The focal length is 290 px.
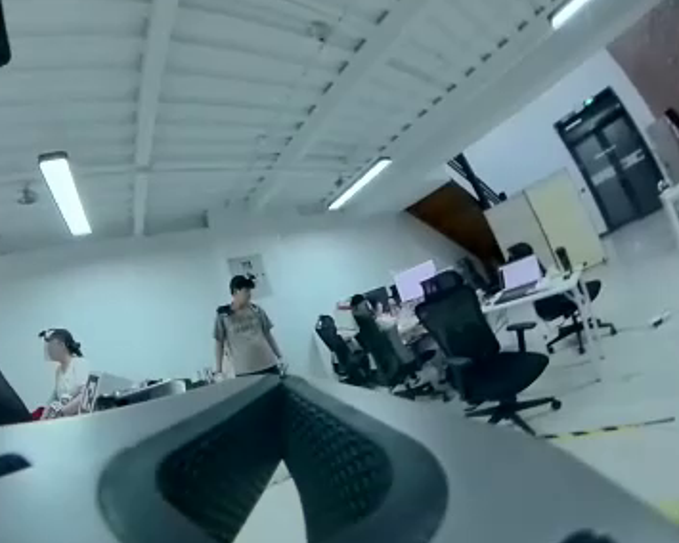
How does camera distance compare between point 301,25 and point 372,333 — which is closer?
point 301,25

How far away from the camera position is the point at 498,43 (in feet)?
7.55

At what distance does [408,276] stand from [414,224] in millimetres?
2895

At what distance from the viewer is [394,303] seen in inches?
146.72

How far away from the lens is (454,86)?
2864mm

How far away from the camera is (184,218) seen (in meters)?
3.45

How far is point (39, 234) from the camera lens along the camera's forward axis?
2.15m

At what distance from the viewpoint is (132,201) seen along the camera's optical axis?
251.7cm

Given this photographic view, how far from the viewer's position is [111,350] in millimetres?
2540

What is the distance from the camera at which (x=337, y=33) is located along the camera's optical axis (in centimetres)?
166.6

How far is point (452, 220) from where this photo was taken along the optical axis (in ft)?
20.92

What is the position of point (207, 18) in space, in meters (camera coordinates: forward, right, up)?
(1.163, -0.689, 1.438)

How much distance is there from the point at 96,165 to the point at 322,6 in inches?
86.21

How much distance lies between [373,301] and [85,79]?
289.5cm

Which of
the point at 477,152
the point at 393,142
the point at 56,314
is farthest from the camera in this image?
the point at 477,152

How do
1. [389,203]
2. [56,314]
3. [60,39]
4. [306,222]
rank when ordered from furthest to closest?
[389,203]
[306,222]
[56,314]
[60,39]

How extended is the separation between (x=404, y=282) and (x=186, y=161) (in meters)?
2.84

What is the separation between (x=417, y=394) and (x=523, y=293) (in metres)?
1.40

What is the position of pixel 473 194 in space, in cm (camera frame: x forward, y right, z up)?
(588.7, 285.5, 156.4)

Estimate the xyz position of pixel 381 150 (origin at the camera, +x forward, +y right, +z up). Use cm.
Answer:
(380.0, 61.4, 164.4)

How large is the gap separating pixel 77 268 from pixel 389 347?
3504 millimetres

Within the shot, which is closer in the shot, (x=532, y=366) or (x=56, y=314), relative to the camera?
(x=532, y=366)

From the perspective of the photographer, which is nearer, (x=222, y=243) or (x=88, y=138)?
(x=88, y=138)
